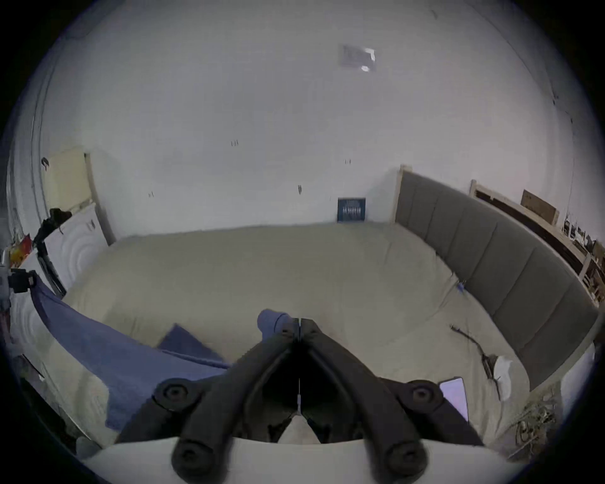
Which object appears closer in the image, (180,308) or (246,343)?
(246,343)

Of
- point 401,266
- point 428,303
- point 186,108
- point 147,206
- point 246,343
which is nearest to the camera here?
point 246,343

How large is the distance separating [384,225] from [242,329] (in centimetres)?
89.8

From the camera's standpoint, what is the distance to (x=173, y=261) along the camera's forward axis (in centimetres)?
73.1

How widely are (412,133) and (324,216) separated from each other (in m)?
0.781

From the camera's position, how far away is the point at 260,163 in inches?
35.01

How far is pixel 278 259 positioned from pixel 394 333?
20.01 inches

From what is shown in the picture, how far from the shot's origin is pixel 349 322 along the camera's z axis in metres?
0.444

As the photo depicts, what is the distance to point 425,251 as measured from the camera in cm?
65.3

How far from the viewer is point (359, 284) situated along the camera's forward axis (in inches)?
22.26

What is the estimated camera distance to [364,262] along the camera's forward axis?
26.49 inches

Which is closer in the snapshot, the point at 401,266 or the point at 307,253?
the point at 401,266

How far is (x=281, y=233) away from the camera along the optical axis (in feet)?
3.106

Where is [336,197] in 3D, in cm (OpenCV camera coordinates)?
(19.8, -26.0, 100.5)

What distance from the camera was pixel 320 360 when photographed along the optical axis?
67mm

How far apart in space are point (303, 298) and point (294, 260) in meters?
0.215

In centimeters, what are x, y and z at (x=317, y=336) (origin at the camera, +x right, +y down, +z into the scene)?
(0.8, 4.9, 8.5)

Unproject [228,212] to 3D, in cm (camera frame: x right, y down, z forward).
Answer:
(-44.3, -18.1, 100.2)

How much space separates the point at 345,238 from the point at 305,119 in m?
0.657

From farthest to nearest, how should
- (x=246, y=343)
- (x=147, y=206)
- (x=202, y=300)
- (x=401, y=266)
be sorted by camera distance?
(x=147, y=206), (x=401, y=266), (x=202, y=300), (x=246, y=343)

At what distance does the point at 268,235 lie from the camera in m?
0.922

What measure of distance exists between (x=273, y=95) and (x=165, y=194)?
2.903 ft

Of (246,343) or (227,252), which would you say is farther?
(227,252)
